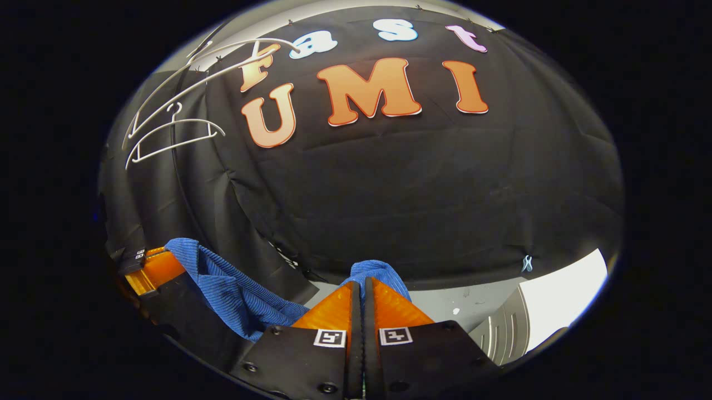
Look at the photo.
* **camera depth of point (357, 159):** 75.2 centimetres
* **point (315, 167) distance from lens:** 77.9 centimetres
* **farther from lens, point (347, 296) or point (225, 177):** Point (225, 177)
